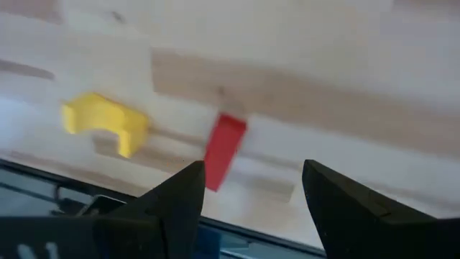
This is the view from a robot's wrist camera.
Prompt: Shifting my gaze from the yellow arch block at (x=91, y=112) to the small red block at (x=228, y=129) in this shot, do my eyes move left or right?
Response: right

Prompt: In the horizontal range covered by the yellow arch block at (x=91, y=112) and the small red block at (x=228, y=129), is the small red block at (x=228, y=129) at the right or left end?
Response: right

